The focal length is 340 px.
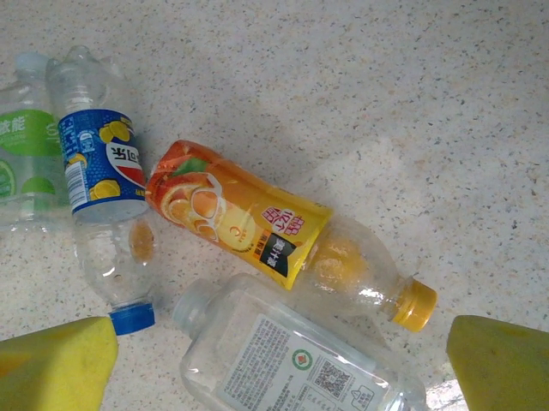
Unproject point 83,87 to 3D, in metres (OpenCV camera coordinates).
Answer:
(-0.154, -0.097, 0.266)

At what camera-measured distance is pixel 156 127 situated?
0.307 m

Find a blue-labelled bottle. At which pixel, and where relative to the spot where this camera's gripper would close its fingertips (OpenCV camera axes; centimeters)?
[103,172], offset (-12.9, -6.2, 15.5)

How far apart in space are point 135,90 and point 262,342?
258 millimetres

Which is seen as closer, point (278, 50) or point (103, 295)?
point (103, 295)

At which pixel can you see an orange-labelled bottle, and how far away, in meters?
(240, 219), 0.215 meters

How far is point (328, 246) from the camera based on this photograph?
19.9 centimetres

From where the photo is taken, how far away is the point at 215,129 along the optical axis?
29.4 cm

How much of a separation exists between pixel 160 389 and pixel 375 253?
0.679 ft

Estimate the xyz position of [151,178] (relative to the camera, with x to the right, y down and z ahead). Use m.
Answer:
(-0.087, -0.021, 0.235)

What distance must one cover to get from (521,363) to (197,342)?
189mm

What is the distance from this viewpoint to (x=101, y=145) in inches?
9.96

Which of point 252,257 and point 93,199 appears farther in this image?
point 93,199

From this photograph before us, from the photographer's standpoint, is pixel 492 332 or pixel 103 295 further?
pixel 103 295

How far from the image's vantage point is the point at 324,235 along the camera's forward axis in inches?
7.96

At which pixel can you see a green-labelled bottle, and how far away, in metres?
(26,145), 0.268 metres

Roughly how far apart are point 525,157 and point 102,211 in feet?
1.015

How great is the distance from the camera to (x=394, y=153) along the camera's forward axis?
0.258m

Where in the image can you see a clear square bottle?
(292, 360)

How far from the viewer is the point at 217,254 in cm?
27.7

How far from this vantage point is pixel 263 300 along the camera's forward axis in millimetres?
214
